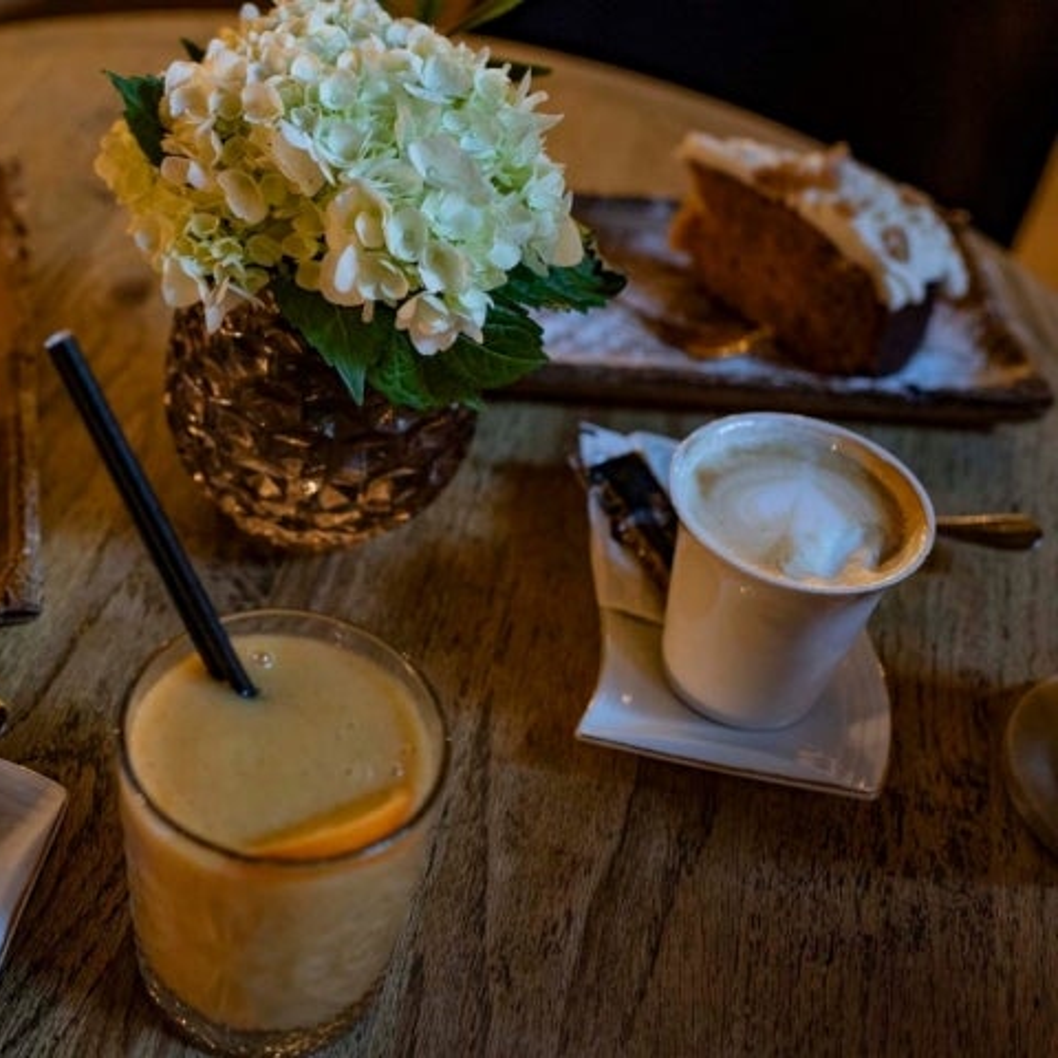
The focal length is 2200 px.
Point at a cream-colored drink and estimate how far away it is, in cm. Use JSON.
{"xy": [276, 829], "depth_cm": 55.2}
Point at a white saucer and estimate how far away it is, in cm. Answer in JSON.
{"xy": [684, 730], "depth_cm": 67.3}
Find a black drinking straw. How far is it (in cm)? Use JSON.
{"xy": [150, 516], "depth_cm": 61.8}
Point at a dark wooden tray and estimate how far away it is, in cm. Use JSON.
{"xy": [668, 303], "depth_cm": 88.2}
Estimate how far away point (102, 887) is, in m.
0.63
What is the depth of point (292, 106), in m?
0.61
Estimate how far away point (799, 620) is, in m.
0.63
